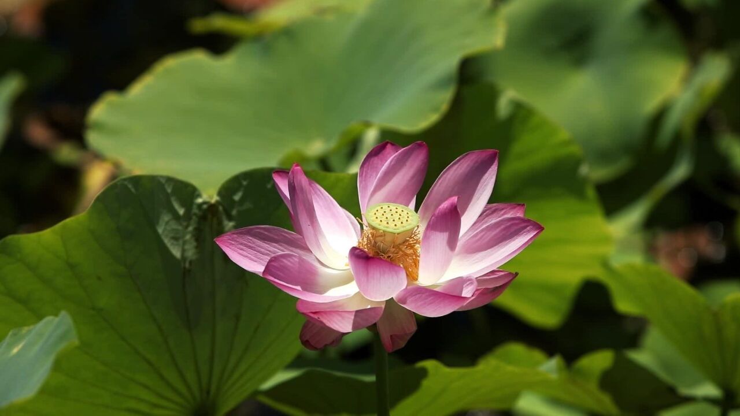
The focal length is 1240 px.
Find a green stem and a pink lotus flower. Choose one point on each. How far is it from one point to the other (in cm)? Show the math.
Green stem: at (381, 377), depth ≈ 77.4 cm
Pink lotus flower: at (387, 245), depth ≈ 77.8 cm
Offset across the image ≈ 8.2 cm
Depth offset = 77.8 - 77.4 = 0.4 cm
Straight-line distance = √(offset across the image² + depth offset²) = √(8.2² + 0.4²) = 8.2 cm
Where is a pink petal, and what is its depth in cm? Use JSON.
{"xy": [491, 245], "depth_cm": 74.7}
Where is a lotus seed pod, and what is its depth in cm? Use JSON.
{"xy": [391, 223], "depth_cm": 76.3}
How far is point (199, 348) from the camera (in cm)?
84.7
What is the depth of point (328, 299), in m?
0.73
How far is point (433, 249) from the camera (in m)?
0.73
